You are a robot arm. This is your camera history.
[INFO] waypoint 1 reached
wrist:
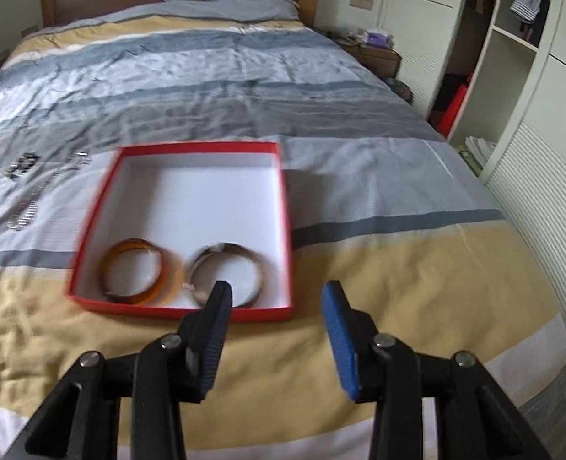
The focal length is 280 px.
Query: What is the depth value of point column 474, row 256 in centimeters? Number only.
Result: 30
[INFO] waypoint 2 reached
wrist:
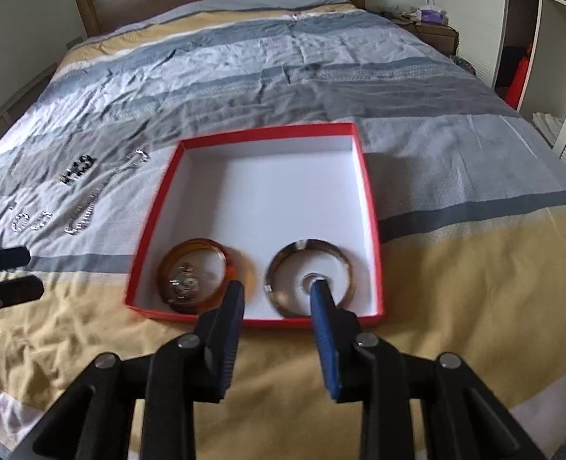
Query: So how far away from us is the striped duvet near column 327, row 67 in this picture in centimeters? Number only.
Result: 51
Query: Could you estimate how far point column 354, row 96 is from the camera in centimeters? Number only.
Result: 41
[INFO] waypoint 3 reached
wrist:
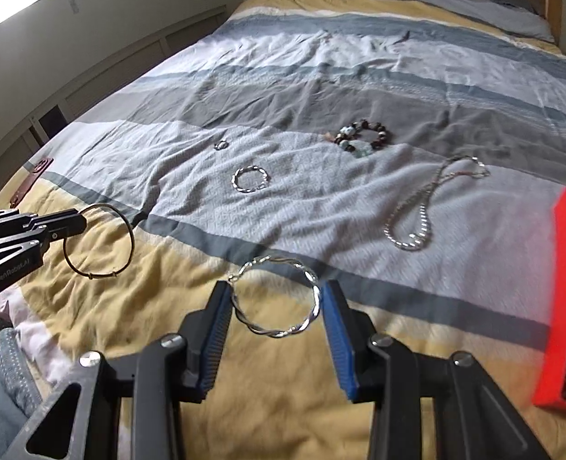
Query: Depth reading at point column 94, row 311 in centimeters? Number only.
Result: 22
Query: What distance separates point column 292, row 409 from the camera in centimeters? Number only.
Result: 16
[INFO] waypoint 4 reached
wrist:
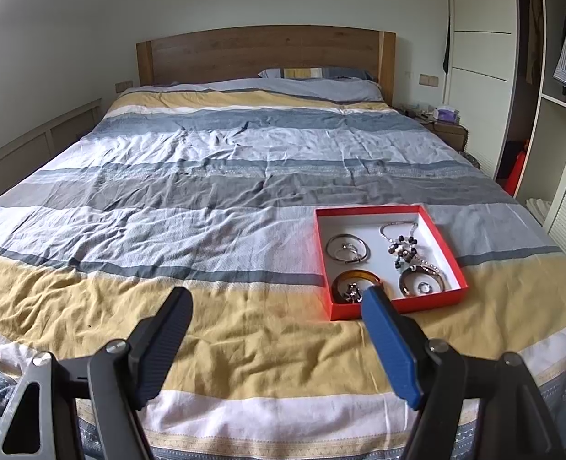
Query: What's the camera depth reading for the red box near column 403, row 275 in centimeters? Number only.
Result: 40
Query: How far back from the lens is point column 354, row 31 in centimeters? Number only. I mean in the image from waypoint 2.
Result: 69
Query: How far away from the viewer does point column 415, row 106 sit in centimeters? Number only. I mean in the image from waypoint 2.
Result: 38
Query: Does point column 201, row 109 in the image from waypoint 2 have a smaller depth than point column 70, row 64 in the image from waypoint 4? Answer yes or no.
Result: Yes.
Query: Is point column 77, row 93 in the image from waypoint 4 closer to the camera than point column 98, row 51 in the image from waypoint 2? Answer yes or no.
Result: No.
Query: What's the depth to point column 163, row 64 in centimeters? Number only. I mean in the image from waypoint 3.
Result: 79
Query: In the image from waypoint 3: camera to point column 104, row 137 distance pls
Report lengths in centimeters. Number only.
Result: 48
